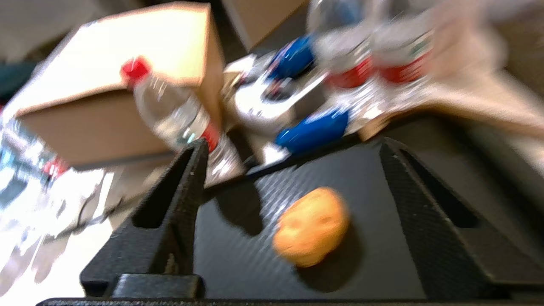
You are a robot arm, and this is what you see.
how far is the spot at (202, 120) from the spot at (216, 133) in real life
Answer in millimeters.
46
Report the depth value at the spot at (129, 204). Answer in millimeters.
474
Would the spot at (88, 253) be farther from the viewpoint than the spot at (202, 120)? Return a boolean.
True
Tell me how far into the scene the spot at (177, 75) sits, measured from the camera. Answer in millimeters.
415
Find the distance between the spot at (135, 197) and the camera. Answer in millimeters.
476
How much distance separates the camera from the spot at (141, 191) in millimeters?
483
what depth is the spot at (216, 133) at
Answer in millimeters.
425
